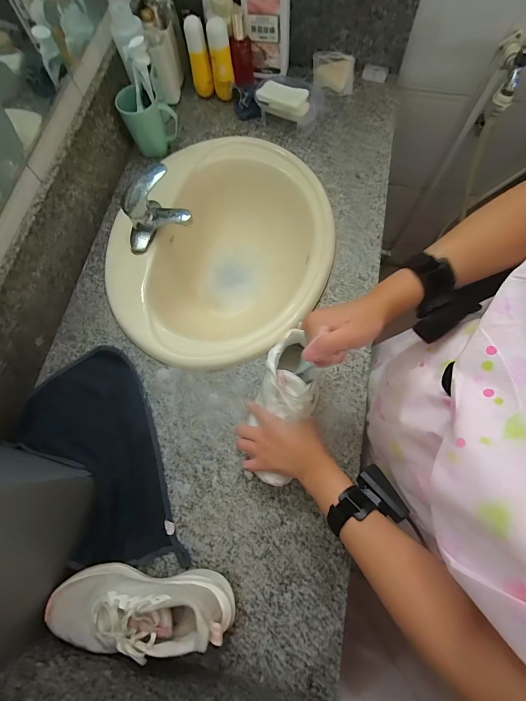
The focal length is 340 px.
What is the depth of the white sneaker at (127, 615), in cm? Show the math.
Edges: (45, 608), (233, 620)
Physical size across the view ≈ 25.8 cm
Size in pixels = sqrt((233 - 45)^2 + (620 - 608)^2) = 188 px
Depth = focal length * physical size / size in pixels = 340 * 25.8 / 188 = 46.7 cm
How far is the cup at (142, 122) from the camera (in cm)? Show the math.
Edges: (130, 84), (167, 154)
Physical size across the view ≈ 16.9 cm
Size in pixels = sqrt((167 - 130)^2 + (154 - 84)^2) = 79 px
Depth = focal length * physical size / size in pixels = 340 * 16.9 / 79 = 72.7 cm
